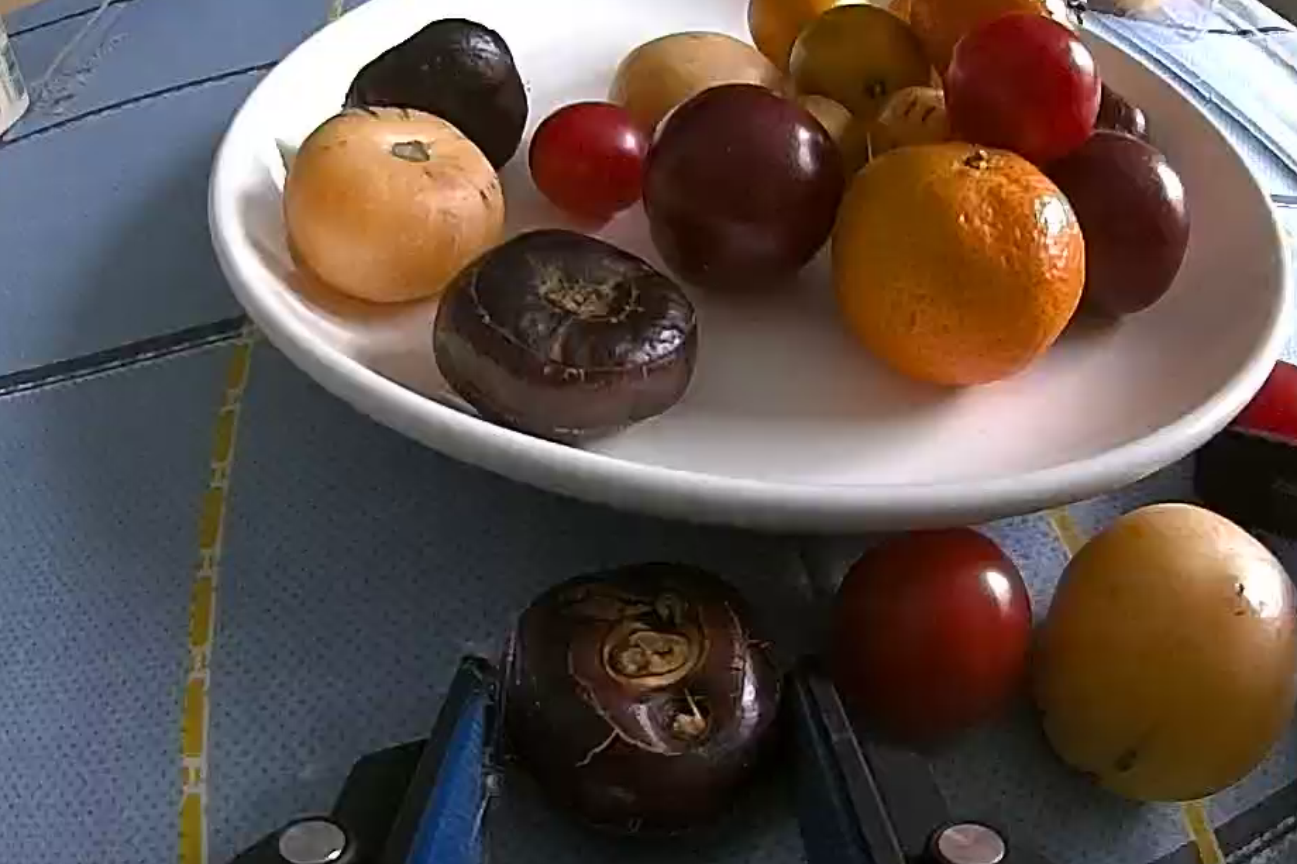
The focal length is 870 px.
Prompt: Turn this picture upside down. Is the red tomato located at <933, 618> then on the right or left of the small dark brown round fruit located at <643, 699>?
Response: left

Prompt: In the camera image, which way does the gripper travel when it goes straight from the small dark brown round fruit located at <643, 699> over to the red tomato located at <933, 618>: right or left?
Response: right

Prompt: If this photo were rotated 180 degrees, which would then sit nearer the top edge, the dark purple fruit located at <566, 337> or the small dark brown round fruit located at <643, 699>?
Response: the small dark brown round fruit

